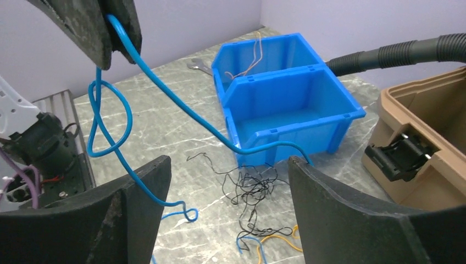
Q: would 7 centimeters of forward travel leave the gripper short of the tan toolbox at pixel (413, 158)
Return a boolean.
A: true
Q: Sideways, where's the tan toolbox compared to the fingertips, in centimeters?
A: right: 24.1
